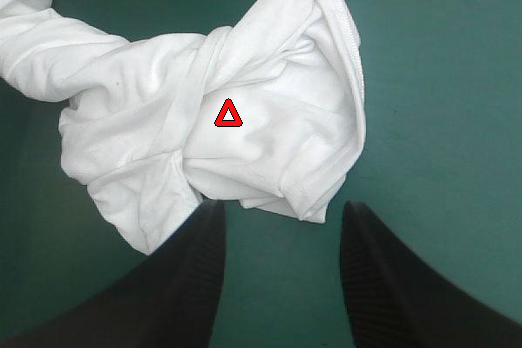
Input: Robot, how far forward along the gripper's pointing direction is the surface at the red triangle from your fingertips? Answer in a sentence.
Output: The axial distance from the jaws to the surface at the red triangle is 218 mm.
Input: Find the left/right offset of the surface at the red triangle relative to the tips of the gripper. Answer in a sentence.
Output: The off-center distance of the surface at the red triangle from the gripper centerline is 42 mm left.
